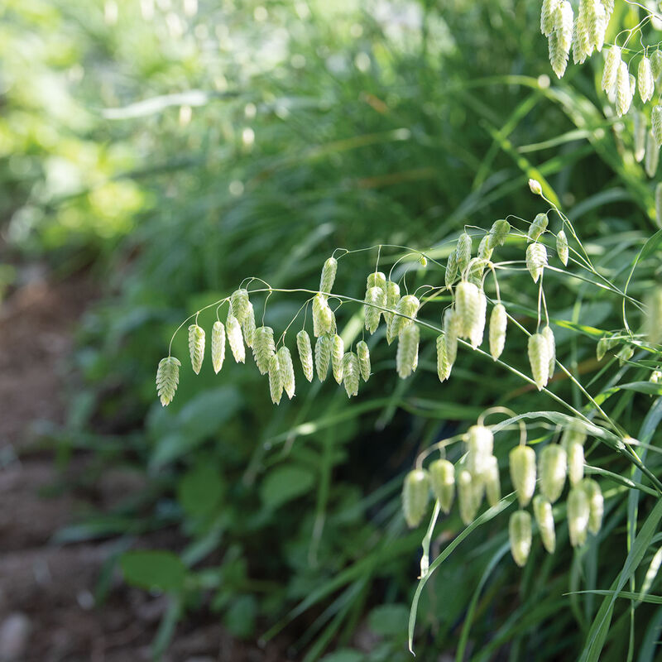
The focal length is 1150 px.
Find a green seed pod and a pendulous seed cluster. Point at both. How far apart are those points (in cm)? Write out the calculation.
Green seed pod: at (523, 472), depth: about 31.7 cm
Pendulous seed cluster: at (523, 481), depth: about 31.5 cm
Offset in the image plane: about 0.2 cm
Depth offset = 31.7 - 31.5 = 0.2 cm
Straight-line distance = sqrt(offset in the image plane^2 + depth offset^2) = sqrt(0.2^2 + 0.2^2) = 0.3 cm
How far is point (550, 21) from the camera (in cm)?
35.4
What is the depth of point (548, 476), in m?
0.311
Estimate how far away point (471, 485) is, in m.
0.321
